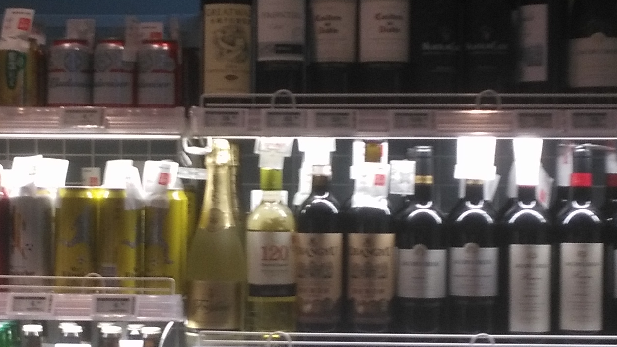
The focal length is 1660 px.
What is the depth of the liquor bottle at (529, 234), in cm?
254.0
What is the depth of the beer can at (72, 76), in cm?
255.0
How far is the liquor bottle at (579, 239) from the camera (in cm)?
254.0
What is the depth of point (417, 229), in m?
2.44
